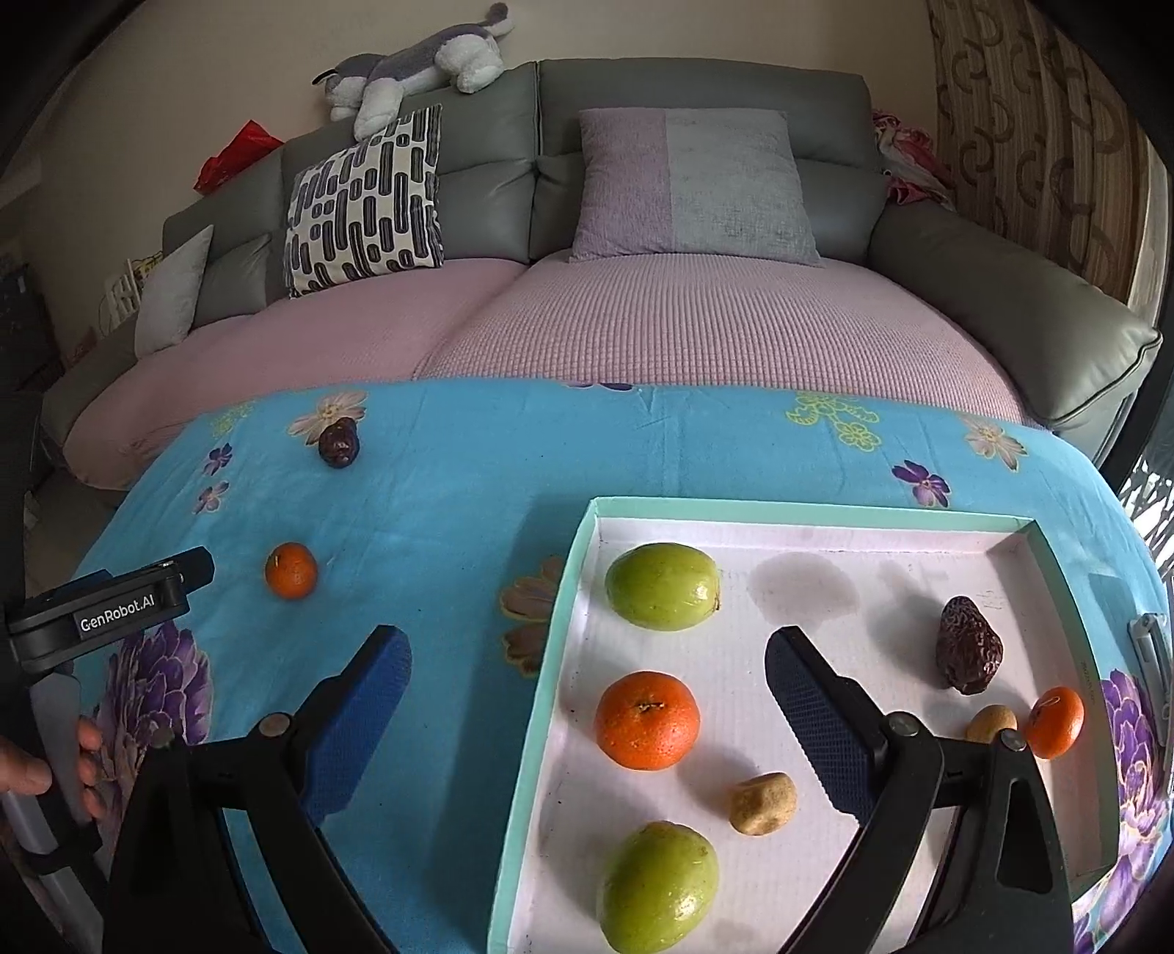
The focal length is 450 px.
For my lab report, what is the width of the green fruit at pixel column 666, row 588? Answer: Best guess: 4.9 centimetres.
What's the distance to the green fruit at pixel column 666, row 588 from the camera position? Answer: The green fruit at pixel column 666, row 588 sits about 18.0 centimetres away.
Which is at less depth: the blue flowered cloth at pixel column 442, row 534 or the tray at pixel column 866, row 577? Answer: It looks like the tray is nearer.
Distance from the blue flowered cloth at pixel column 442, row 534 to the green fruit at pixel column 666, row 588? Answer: The distance is about 14.6 centimetres.
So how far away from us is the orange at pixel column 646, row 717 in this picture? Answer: 14.4 centimetres or so.
